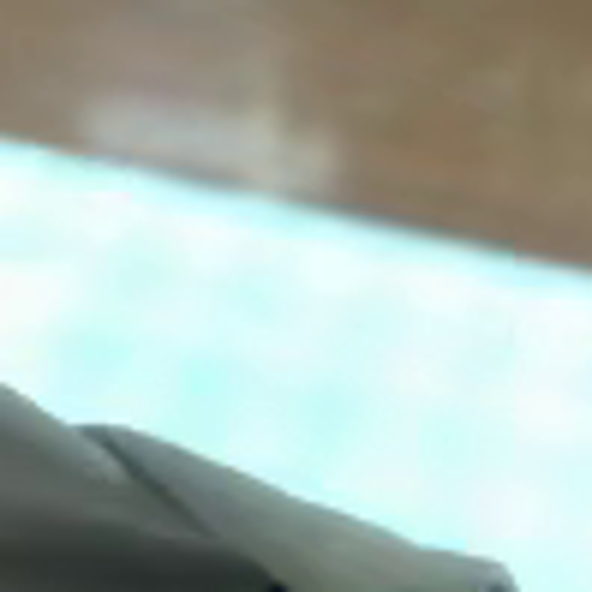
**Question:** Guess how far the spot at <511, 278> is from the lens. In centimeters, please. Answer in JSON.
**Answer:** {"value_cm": 88.2}

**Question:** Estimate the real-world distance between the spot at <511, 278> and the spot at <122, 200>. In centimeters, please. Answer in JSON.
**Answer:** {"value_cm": 26.5}

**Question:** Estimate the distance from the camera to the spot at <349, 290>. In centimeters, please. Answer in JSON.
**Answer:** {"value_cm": 87.7}

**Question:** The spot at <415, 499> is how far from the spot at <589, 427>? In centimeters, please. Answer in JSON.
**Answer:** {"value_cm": 11.5}

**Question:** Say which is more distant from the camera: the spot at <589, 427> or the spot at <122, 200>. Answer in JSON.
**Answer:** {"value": "spot at <122, 200>"}

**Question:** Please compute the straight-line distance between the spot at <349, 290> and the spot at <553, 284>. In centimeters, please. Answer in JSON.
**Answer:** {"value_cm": 13.1}

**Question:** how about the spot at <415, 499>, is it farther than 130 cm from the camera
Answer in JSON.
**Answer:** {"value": false}

